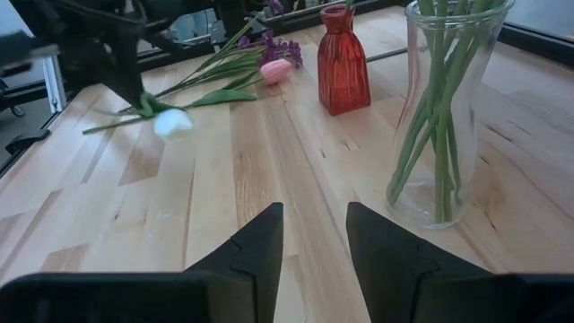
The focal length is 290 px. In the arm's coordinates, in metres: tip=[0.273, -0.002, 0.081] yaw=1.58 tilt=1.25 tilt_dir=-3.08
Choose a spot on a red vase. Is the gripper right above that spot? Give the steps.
Red vase: at (345, 61)
Where the gripper would land: below the image
Gap right in the image: about 0.049 m
Gap up in the image: about 0.248 m
Image right, in the arm's axes = (cos(yaw), sin(yaw)) = (cos(1.58), sin(1.58)) = (-0.009, 1.000)
Image up, in the arm's axes = (-sin(yaw), cos(yaw)) = (-1.000, -0.009)
Move = gap right * image right + gap up * image up = 0.049 * (-0.009, 1.000) + 0.248 * (-1.000, -0.009) = (-0.248, 0.047) m
Goal = tip + move = (0.273, -0.002) + (-0.248, 0.047) = (0.025, 0.045) m
Distance to move = sqrt((-0.248)^2 + 0.047^2) = 0.252 m
Lined up (within 0.02 m)? 0.252 >= 0.02, so no
